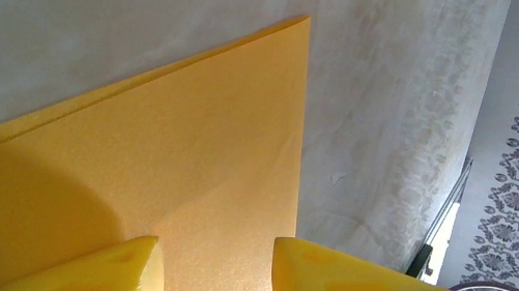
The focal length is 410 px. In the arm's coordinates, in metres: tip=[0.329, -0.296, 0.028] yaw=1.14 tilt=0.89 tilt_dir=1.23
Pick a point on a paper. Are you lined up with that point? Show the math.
Paper: at (184, 156)
Going straight down, the gripper lands at: (177, 233)
Error right in the image ~ 0.003 m
Error up in the image ~ 0.020 m
Image right, in the arm's axes = (cos(yaw), sin(yaw)) = (cos(1.14), sin(1.14)) = (0.418, 0.909)
Image up, in the arm's axes = (-sin(yaw), cos(yaw)) = (-0.909, 0.418)
Move = error right * image right + error up * image up = 0.003 * (0.418, 0.909) + 0.020 * (-0.909, 0.418) = (-0.017, 0.011) m
Goal = tip + move = (0.329, -0.296) + (-0.017, 0.011) = (0.312, -0.285) m
Distance to move = sqrt((-0.017)**2 + 0.011**2) = 0.02025 m
Lined up (within 0.02 m)? 0.02025 >= 0.02, so no
